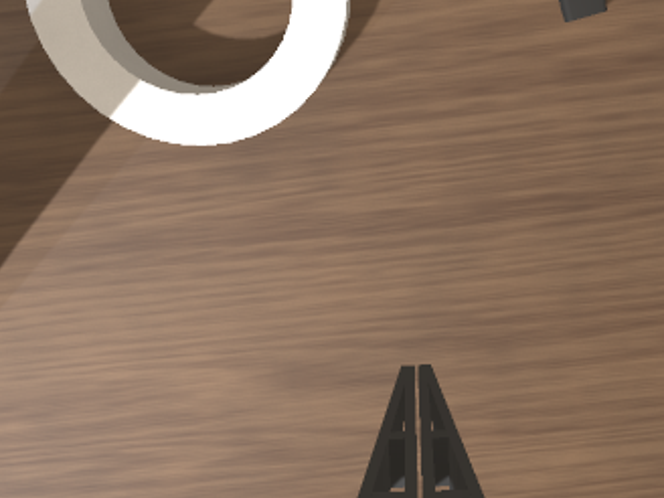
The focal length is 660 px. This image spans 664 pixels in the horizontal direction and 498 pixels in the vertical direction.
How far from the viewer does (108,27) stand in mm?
257

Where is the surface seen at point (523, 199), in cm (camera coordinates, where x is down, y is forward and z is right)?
(-2.2, 27.7, 8.3)

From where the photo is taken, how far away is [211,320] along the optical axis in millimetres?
310

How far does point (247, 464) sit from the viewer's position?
1.106 ft

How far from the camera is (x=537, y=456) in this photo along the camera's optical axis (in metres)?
0.323

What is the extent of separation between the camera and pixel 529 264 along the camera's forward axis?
0.942 ft

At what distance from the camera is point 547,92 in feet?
0.850

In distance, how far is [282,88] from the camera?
0.802 feet

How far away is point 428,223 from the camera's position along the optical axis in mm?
284

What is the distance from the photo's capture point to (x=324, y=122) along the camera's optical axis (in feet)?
0.892
